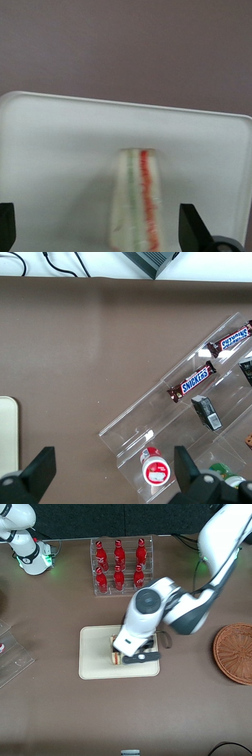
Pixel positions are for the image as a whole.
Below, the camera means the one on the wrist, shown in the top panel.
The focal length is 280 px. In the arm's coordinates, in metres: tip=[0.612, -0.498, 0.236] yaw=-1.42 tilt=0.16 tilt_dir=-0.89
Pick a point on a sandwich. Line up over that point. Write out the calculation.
Sandwich: pixel (138, 204)
Going straight down, the gripper lands at: (87, 142)
Gap right in the image ≈ 0.062 m
Gap up in the image ≈ -0.075 m
Image right, in the arm's axes = (cos(yaw), sin(yaw)) = (cos(-1.42), sin(-1.42)) = (0.150, -0.989)
Image up, in the arm's axes = (-sin(yaw), cos(yaw)) = (0.989, 0.150)
Move = gap right × image right + gap up × image up = 0.062 × (0.150, -0.989) + (-0.075) × (0.989, 0.150) = (-0.065, -0.073) m
New position = tip + move = (0.612, -0.498) + (-0.065, -0.073) = (0.547, -0.571) m
Distance to move = √((-0.065)² + (-0.073)²) = 0.098 m
Lined up to begin with (within 0.02 m)? 0.098 ≥ 0.02, so no
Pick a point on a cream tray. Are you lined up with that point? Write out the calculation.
Cream tray: pixel (46, 150)
Going straight down, the gripper lands at: (87, 142)
Gap right in the image ≈ -0.055 m
Gap up in the image ≈ -0.009 m
Image right, in the arm's axes = (cos(yaw), sin(yaw)) = (cos(-1.42), sin(-1.42)) = (0.150, -0.989)
Image up, in the arm's axes = (-sin(yaw), cos(yaw)) = (0.989, 0.150)
Move = gap right × image right + gap up × image up = -0.055 × (0.150, -0.989) + (-0.009) × (0.989, 0.150) = (-0.017, 0.053) m
New position = tip + move = (0.612, -0.498) + (-0.017, 0.053) = (0.595, -0.445) m
Distance to move = √((-0.017)² + 0.053²) = 0.056 m
Lined up (within 0.02 m)? 0.056 ≥ 0.02, so no
